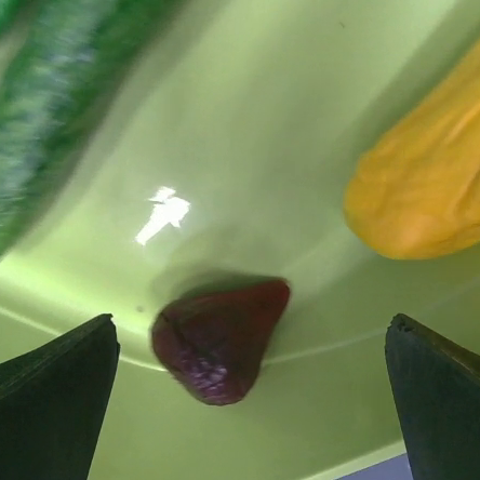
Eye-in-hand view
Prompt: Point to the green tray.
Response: (230, 141)

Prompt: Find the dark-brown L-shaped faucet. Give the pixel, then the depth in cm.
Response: I don't see the dark-brown L-shaped faucet anywhere in the frame.

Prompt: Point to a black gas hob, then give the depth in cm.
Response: The camera can't see the black gas hob from here.

